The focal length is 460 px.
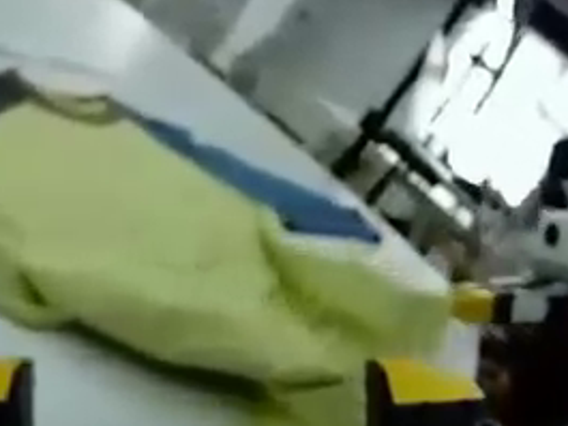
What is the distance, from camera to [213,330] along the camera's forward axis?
0.211 meters

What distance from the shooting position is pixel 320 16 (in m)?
4.675

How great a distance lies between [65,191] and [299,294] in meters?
0.179

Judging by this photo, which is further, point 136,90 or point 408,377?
point 136,90

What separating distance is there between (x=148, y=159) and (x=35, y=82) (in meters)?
0.136

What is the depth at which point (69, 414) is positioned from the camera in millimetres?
157

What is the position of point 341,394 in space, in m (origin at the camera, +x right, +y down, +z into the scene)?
(0.033, 0.096, 0.227)

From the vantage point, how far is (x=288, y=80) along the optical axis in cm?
481.4

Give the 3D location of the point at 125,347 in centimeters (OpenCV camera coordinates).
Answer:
(-7.6, 6.8, 20.9)

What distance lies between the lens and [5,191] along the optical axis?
0.219m

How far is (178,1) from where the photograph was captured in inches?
100.14

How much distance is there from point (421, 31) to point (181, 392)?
15.969 ft

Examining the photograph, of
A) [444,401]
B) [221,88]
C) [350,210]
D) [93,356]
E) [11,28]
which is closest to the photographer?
[444,401]

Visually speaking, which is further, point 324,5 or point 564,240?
point 324,5

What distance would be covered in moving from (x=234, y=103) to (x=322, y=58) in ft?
13.465

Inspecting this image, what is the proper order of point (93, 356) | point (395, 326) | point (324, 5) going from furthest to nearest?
1. point (324, 5)
2. point (395, 326)
3. point (93, 356)

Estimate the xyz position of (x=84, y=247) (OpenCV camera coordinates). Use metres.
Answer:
(-0.104, 0.019, 0.224)

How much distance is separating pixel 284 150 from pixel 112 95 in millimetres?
370

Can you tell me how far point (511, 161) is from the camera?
13.622ft

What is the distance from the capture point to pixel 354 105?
15.119 ft

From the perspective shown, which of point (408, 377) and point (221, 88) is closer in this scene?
point (408, 377)

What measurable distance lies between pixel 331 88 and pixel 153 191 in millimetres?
4549

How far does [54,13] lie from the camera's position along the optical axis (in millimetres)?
597
